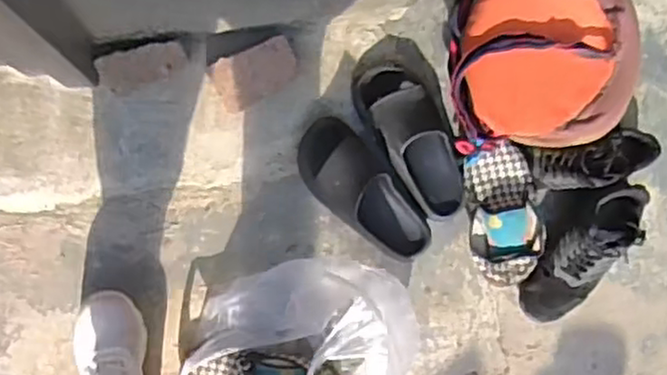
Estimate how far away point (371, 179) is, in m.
0.989
